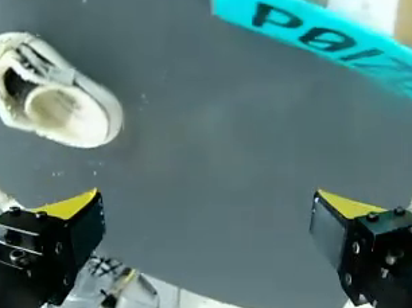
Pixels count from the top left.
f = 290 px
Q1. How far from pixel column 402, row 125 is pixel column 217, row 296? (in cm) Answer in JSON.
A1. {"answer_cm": 39.9}

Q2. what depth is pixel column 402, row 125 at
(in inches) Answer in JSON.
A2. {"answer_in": 14.1}

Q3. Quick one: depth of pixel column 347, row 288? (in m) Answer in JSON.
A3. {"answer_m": 0.079}

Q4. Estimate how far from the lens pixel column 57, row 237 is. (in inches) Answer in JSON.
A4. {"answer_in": 2.9}

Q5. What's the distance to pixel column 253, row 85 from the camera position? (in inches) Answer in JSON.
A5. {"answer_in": 14.1}

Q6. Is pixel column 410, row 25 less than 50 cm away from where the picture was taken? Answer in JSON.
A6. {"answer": true}

